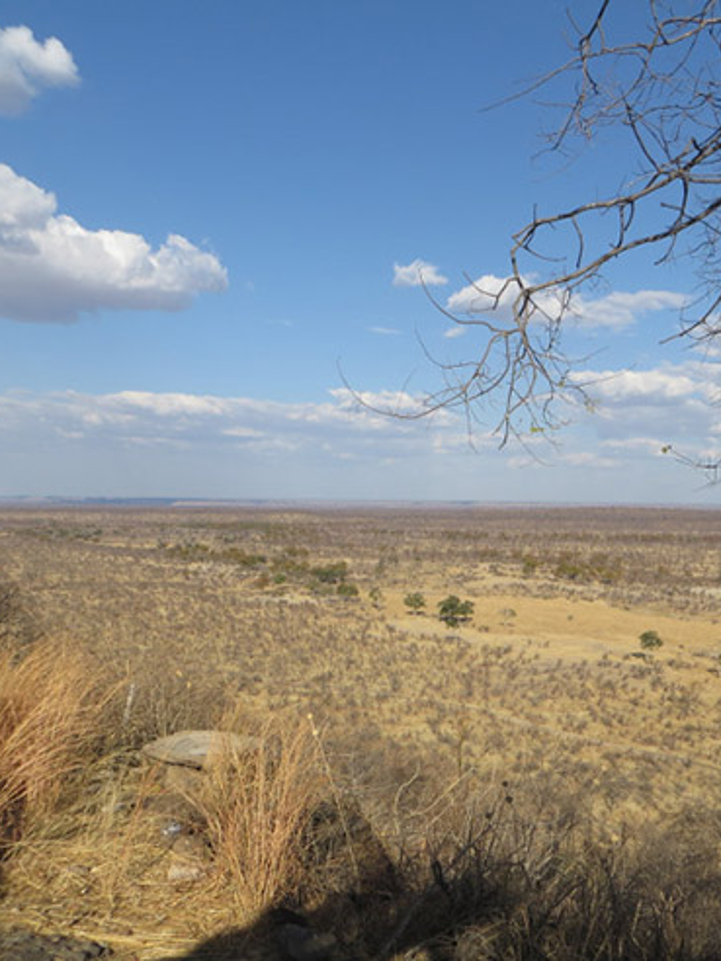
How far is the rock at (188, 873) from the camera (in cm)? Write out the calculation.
Edges: (165, 872), (206, 872)
True size ≈ 20.8 cm
Apparent size = 206 - 165 = 41 px
Focal length ≈ 750 px
Depth = focal length × true size / apparent size = 750 × 20.8 / 41 = 380.5 cm
